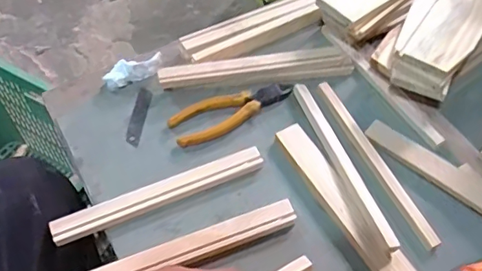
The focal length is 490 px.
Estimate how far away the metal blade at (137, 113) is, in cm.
57.9
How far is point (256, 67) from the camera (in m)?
0.59
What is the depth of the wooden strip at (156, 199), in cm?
51.4
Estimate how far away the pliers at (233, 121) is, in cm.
57.3
